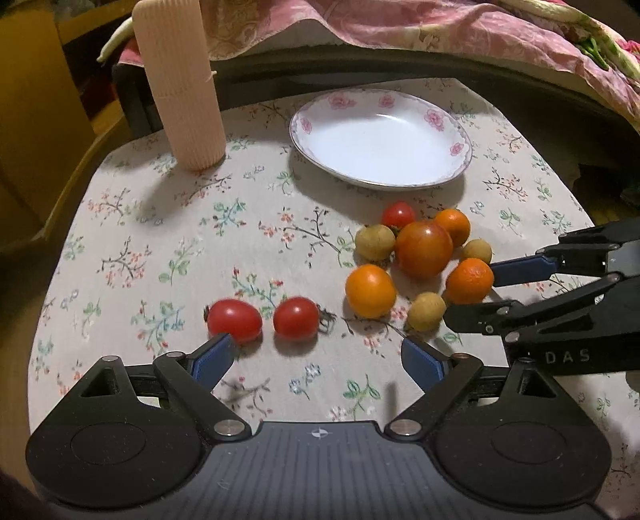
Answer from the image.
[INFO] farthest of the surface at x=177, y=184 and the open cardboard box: Not in view.
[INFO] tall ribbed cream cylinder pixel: x=180, y=80
